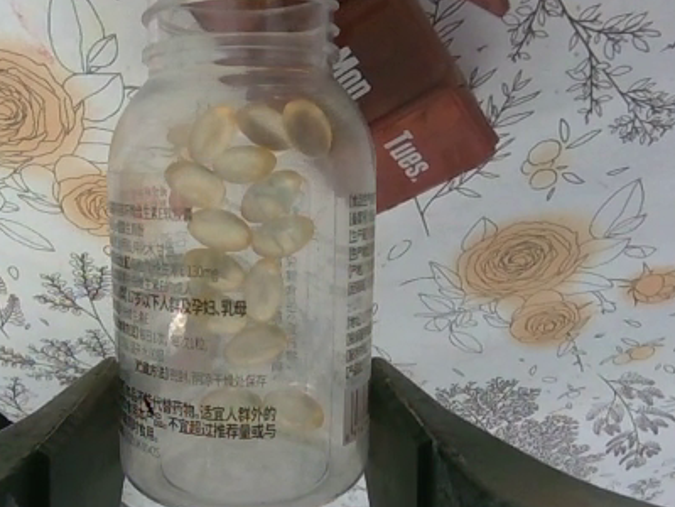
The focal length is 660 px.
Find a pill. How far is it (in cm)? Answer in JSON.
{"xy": [216, 228], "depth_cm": 10.7}
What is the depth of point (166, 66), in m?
0.114
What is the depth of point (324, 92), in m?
0.114
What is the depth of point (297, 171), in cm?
10.8
